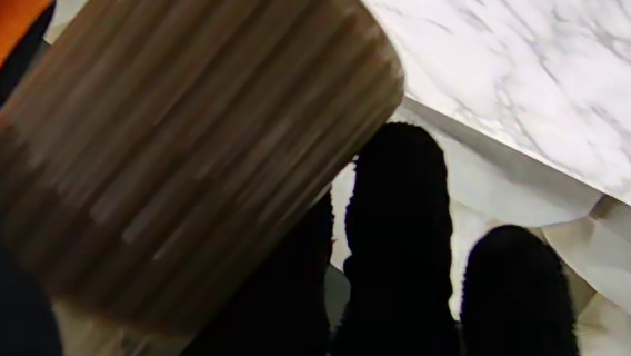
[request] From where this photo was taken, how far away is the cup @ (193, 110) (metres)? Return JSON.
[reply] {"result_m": 0.091}
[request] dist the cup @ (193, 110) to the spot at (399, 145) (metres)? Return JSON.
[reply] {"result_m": 0.045}
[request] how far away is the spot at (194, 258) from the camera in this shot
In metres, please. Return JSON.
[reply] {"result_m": 0.098}
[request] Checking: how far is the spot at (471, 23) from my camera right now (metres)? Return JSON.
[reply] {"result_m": 0.335}
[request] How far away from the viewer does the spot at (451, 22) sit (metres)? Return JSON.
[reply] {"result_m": 0.346}
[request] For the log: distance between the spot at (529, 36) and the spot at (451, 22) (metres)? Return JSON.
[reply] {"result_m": 0.048}
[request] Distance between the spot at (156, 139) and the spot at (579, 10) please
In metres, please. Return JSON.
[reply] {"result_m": 0.230}
